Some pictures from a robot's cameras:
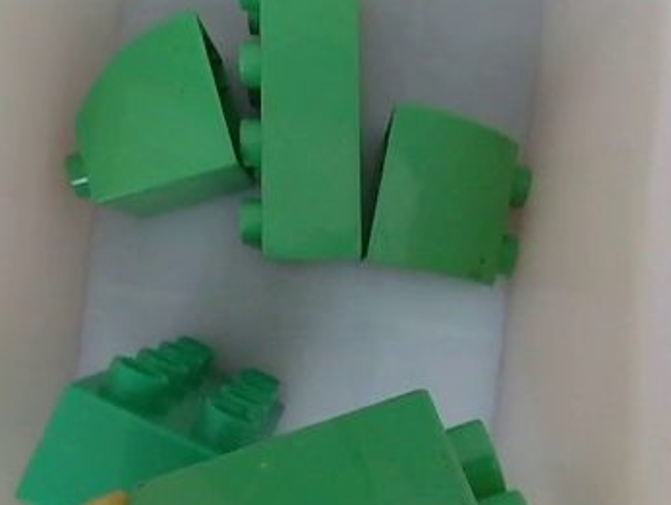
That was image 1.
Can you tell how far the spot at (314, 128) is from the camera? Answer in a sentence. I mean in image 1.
Along the camera's viewing axis, the spot at (314, 128) is 15 centimetres out.
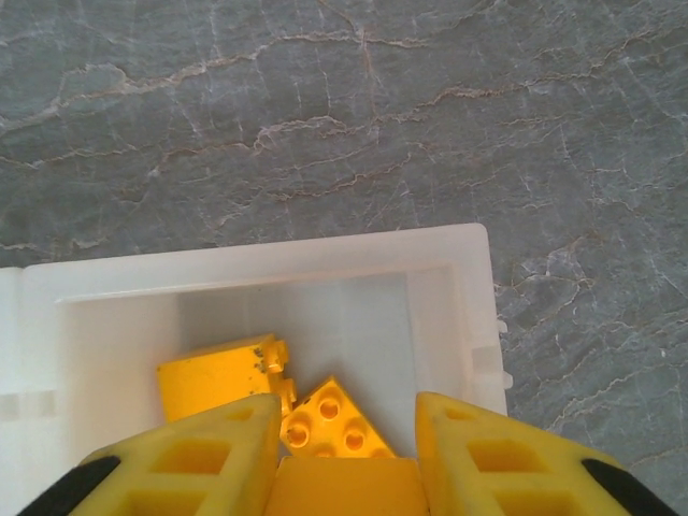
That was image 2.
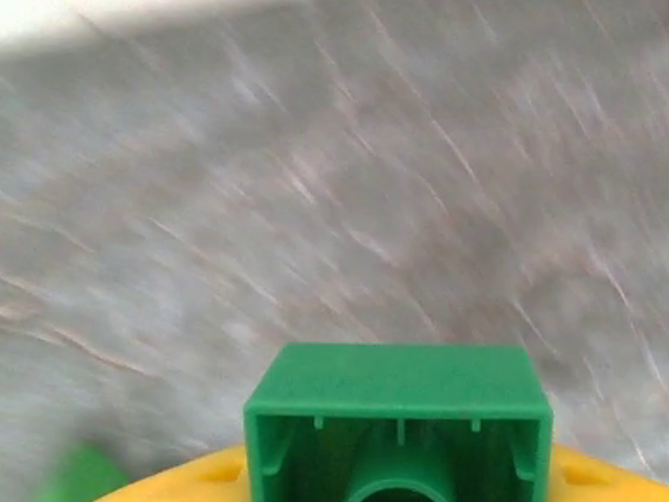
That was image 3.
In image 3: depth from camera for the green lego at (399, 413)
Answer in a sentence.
The range from the camera to the green lego at (399, 413) is 7 centimetres.
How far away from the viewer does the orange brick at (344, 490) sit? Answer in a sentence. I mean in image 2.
The distance from the camera to the orange brick at (344, 490) is 8 centimetres.
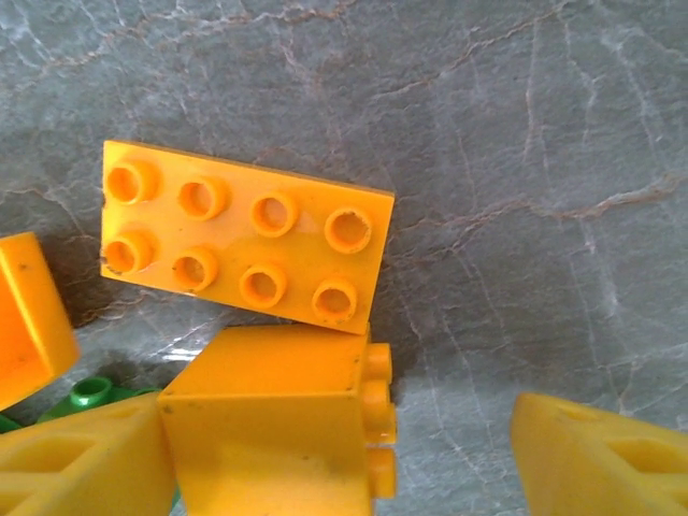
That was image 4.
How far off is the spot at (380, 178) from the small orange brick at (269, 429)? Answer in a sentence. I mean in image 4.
From the small orange brick at (269, 429) to the spot at (380, 178) it is 6 centimetres.
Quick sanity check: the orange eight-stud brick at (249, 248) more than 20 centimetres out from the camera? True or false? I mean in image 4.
False.
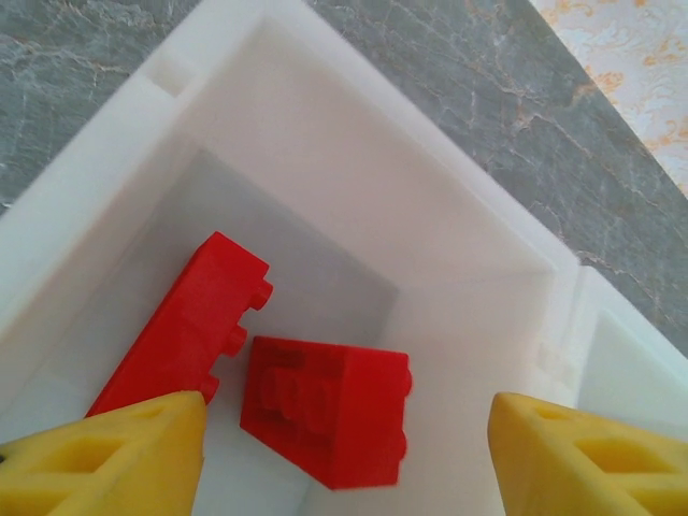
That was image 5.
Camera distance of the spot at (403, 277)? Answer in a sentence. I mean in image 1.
The spot at (403, 277) lies at roughly 18 centimetres from the camera.
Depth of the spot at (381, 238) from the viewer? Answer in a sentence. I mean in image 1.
The scene depth at the spot at (381, 238) is 15 centimetres.
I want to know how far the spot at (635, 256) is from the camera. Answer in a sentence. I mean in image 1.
The camera sees the spot at (635, 256) at a depth of 10 centimetres.
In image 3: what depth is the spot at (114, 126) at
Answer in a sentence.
The photo places the spot at (114, 126) at a depth of 17 centimetres.
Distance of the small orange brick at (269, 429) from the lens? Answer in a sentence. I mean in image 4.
The distance from the camera to the small orange brick at (269, 429) is 8 centimetres.
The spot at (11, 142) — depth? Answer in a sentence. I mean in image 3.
The camera's distance to the spot at (11, 142) comes out to 18 centimetres.
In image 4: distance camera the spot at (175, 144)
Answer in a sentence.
The spot at (175, 144) is at a depth of 10 centimetres.
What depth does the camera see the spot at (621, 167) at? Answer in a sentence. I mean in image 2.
The camera sees the spot at (621, 167) at a depth of 19 centimetres.
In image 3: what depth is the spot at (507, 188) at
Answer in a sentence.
Relative to the camera, the spot at (507, 188) sits at a depth of 15 centimetres.
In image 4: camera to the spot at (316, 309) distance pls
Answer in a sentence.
The camera is separated from the spot at (316, 309) by 9 centimetres.
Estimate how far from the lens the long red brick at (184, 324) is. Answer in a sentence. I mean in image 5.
The camera is separated from the long red brick at (184, 324) by 11 centimetres.
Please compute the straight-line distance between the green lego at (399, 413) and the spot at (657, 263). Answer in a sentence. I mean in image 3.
The estimated distance from the spot at (657, 263) to the green lego at (399, 413) is 11 centimetres.
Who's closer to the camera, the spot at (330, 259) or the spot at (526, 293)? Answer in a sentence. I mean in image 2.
Between the spot at (330, 259) and the spot at (526, 293), the one that comes first in depth is the spot at (330, 259).
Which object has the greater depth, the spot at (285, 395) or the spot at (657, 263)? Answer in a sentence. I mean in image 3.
Between the spot at (657, 263) and the spot at (285, 395), the one that lies farther from the camera is the spot at (657, 263).
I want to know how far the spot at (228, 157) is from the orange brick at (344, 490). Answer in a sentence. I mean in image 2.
Going straight from the spot at (228, 157) to the orange brick at (344, 490) covers 15 centimetres.
